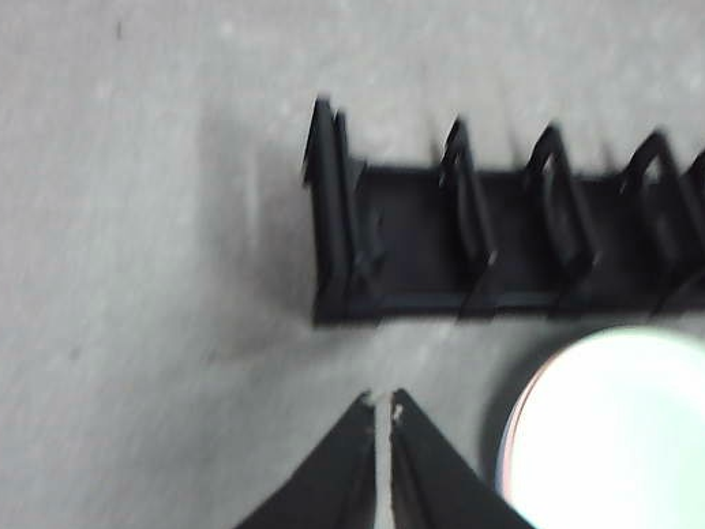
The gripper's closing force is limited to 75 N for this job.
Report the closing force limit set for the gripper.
The gripper's closing force limit is 75 N.
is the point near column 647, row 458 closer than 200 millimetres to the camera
No.
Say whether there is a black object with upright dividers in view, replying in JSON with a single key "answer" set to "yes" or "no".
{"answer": "yes"}
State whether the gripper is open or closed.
Closed, or very nearly so.
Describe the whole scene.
A black rack with a row of upright dividers sits on a mottled grey surface, running off the right side of the view. Below it at the lower right is a pale, round dish-like object, partly cut off by the edge. The dark gripper fingers reach in from the bottom of the image.
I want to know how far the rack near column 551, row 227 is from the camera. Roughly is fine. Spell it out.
Four hundred fourteen millimetres.
